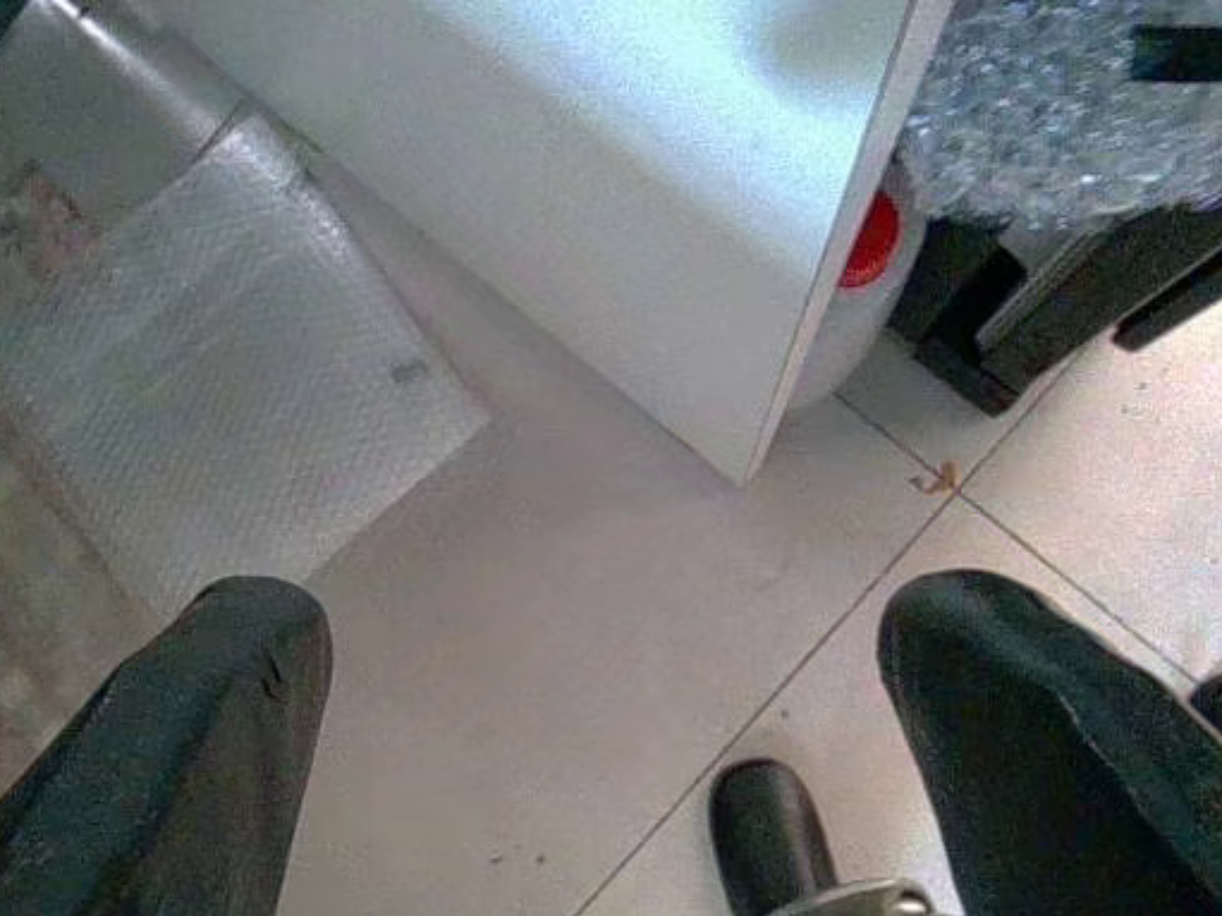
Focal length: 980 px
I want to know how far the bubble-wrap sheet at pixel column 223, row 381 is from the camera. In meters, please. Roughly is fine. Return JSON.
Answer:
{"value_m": 0.71}
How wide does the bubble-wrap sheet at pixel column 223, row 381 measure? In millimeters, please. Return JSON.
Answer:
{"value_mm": 284}
